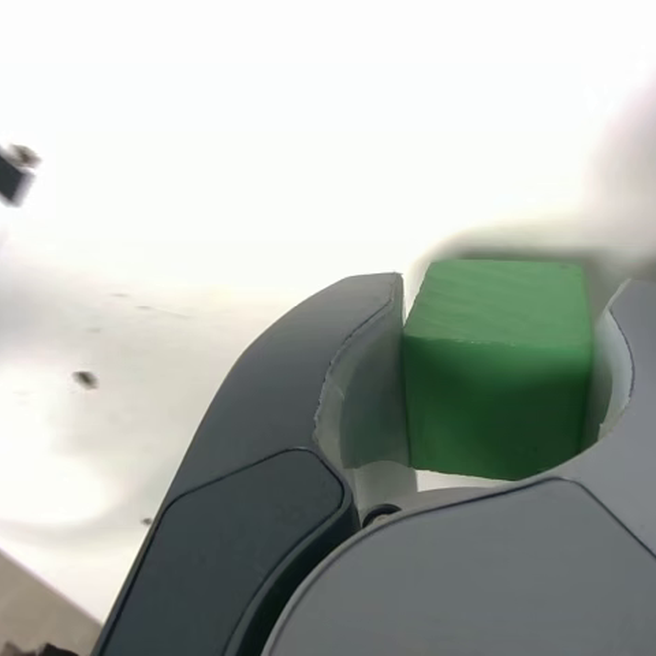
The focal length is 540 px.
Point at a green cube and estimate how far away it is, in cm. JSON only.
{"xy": [498, 340], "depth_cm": 10.4}
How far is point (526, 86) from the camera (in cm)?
13.9
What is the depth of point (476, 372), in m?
0.108
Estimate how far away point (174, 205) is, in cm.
18.7
